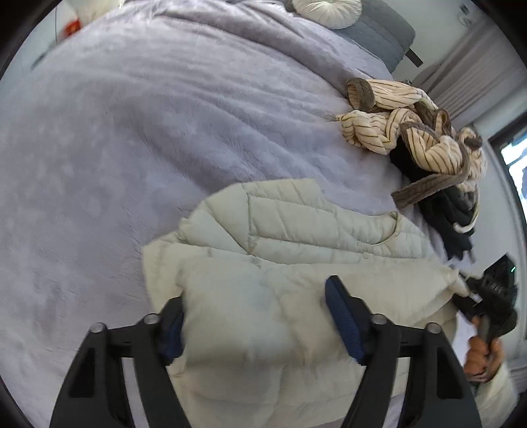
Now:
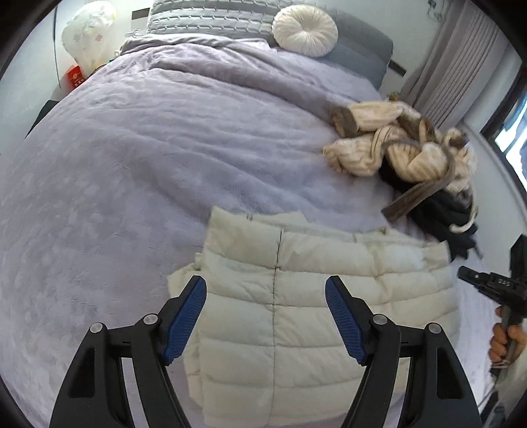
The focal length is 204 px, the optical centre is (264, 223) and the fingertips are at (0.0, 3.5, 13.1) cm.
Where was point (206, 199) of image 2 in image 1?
[199, 150]
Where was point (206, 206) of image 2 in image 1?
[198, 159]
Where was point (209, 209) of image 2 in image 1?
[202, 164]
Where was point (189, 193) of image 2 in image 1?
[179, 142]
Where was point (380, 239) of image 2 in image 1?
[393, 226]
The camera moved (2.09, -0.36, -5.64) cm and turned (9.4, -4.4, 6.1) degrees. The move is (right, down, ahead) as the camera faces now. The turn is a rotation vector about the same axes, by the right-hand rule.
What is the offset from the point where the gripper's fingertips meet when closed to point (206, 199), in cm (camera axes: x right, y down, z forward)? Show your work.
Same point in image 1: (199, 150)
Lens distortion: small
Without the rotation = (199, 150) rotated by (-9.4, 4.4, -6.1) degrees = (213, 193)
Shift in x = 213 - 206 = 7 px, too small to triangulate
Depth ≈ 29.7 cm
Right of the camera ≈ -8.7 cm
Down from the camera ≈ -3.7 cm
From the fingertips = (right, down, depth) - fingertips = (-8.7, -3.7, 29.7) - (0.0, 3.5, 13.1) = (-8.7, -7.2, 16.6) cm
Between the fingers? no
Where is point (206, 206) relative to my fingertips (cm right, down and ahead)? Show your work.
Same point in image 1: (198, 159)
Lens distortion: small
Without the rotation = (198, 159) rotated by (-9.4, 4.4, -6.1) degrees = (213, 201)
Shift in x = 213 - 206 = 7 px, too small to triangulate
Depth ≈ 29.3 cm
Right of the camera ≈ -8.5 cm
Down from the camera ≈ -2.6 cm
From the fingertips = (right, down, depth) - fingertips = (-8.5, -2.6, 29.3) - (0.0, 3.5, 13.1) = (-8.5, -6.1, 16.2) cm
Between the fingers? no
